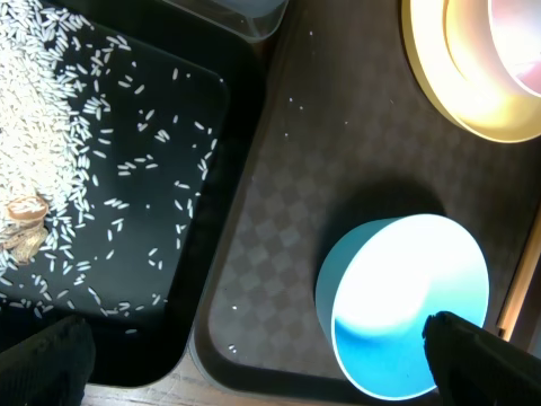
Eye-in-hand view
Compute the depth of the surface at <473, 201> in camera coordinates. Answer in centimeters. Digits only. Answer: 30.0
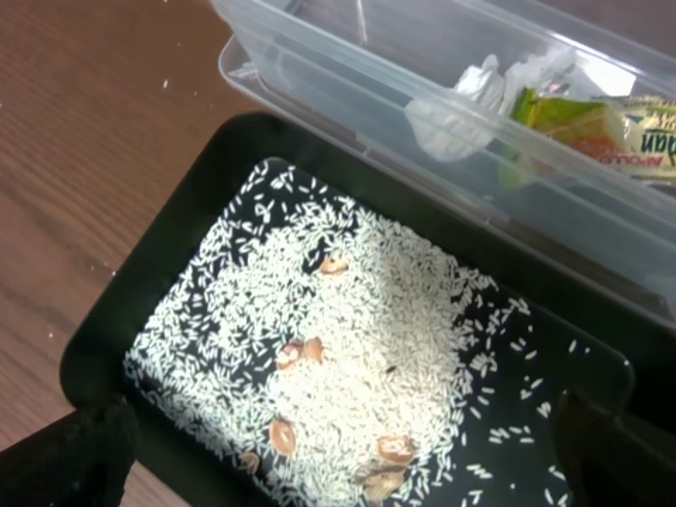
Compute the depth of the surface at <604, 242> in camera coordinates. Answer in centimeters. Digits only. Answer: 21.2
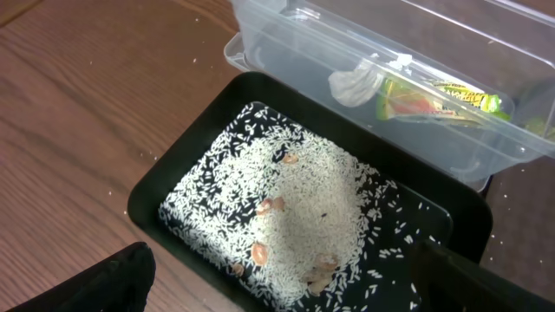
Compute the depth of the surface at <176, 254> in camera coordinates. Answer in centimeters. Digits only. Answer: 24.7
